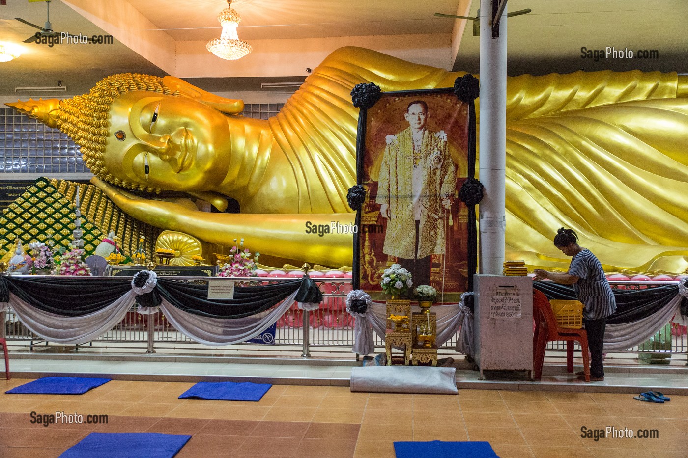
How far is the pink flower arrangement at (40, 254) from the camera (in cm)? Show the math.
Endpoints: (38, 241), (45, 270)
Real size ≈ 30.5 cm
Apparent size = √((45 − 38)² + (270 − 241)²) = 30 px
Focal length ≈ 560 px
Distance from the camera = focal length × real size / apparent size = 560 × 30.5 / 30 = 569.3 cm
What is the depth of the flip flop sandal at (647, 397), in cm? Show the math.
Endpoints: (634, 397), (664, 400)
Real size ≈ 20.5 cm
Apparent size = √((664 − 634)² + (400 − 397)²) = 30 px
Distance from the camera = focal length × real size / apparent size = 560 × 20.5 / 30 = 382.7 cm
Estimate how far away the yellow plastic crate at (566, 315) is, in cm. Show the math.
Endpoints: (550, 305), (583, 305)
Real size ≈ 24.0 cm
Apparent size = 583 − 550 = 33 px
Distance from the camera = focal length × real size / apparent size = 560 × 24.0 / 33 = 407.3 cm
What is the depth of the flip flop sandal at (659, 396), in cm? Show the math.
Endpoints: (645, 392), (670, 399)
Real size ≈ 17.3 cm
Apparent size = √((670 − 645)² + (399 − 392)²) = 26 px
Distance from the camera = focal length × real size / apparent size = 560 × 17.3 / 26 = 372.6 cm
